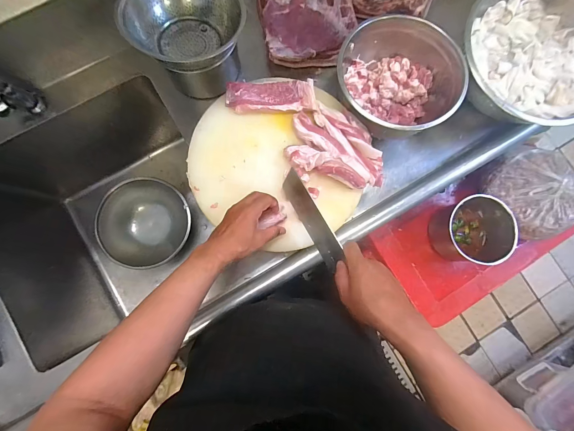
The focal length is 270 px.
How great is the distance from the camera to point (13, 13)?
0.495 meters

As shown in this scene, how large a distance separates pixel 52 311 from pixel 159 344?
58.7cm

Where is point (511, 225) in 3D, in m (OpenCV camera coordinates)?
(0.622, 0.028, 0.754)

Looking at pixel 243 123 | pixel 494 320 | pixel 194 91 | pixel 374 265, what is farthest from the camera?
pixel 494 320

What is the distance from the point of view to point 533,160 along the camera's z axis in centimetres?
79.5

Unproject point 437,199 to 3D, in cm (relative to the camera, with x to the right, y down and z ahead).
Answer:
(48.6, -5.0, 87.6)

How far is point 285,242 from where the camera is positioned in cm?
52.8

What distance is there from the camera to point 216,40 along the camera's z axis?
0.580 m

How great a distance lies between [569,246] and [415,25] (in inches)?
61.34

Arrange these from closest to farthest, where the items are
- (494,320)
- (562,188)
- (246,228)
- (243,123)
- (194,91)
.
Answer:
1. (246,228)
2. (243,123)
3. (194,91)
4. (562,188)
5. (494,320)

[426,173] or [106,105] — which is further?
[106,105]

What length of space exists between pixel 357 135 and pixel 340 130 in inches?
1.39

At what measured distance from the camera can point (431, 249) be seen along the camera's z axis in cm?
86.0

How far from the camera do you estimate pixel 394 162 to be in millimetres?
653

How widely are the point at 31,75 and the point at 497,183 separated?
48.13 inches

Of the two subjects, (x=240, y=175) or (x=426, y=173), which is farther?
(x=426, y=173)

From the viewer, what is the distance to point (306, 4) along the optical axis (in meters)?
0.641

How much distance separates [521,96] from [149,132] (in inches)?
39.88

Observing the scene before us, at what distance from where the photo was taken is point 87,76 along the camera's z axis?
634 millimetres

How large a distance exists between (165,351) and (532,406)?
1.382 m

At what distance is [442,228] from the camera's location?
0.867 metres

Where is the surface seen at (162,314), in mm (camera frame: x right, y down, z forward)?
(-163, 129, 355)

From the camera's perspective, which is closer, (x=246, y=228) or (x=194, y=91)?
(x=246, y=228)
